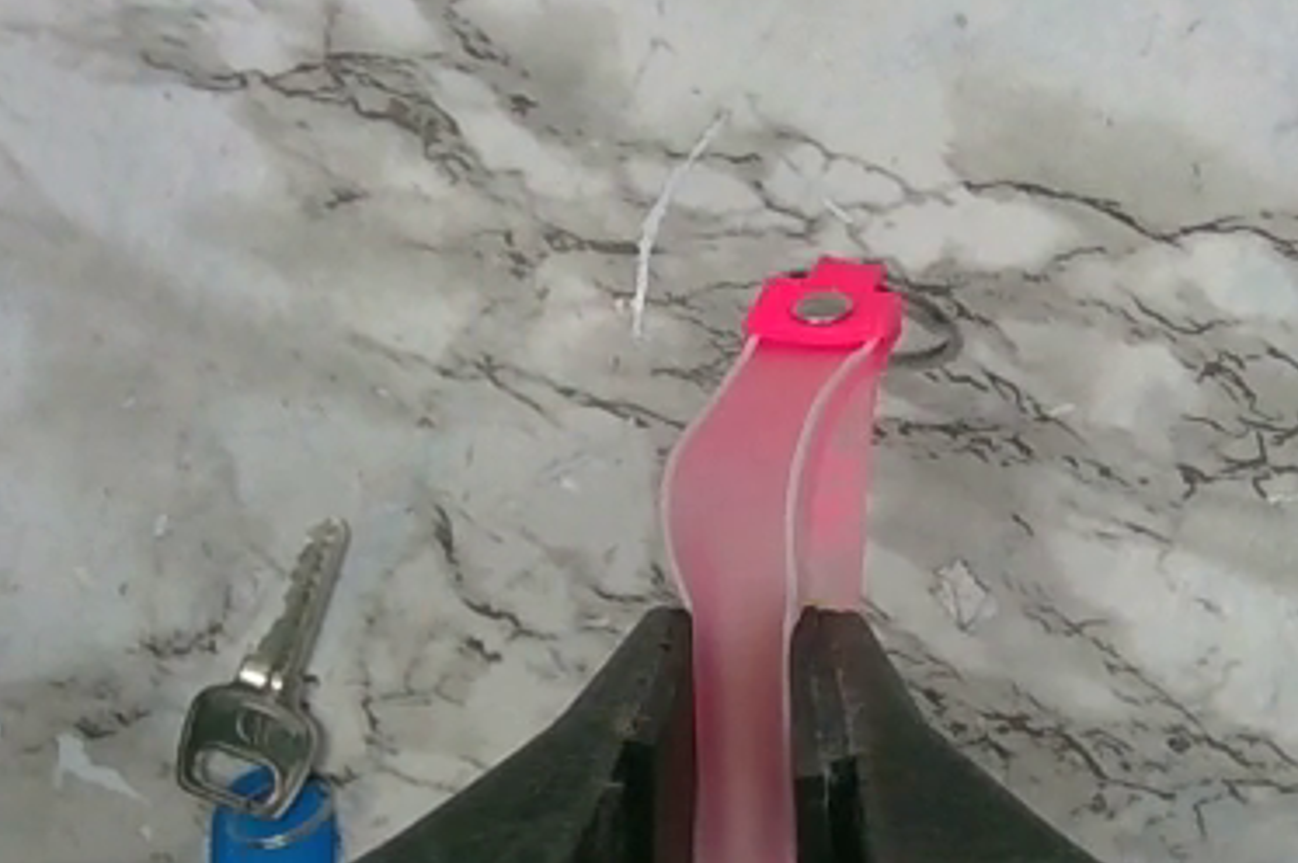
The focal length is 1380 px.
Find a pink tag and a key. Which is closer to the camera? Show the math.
Pink tag: pixel (770, 474), depth ≈ 16.4 cm
Key: pixel (252, 746), depth ≈ 23.6 cm
Depths: 16.4 < 23.6
Closer to the camera: pink tag
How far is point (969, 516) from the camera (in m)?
0.233
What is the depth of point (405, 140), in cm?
24.6
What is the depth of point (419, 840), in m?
0.085
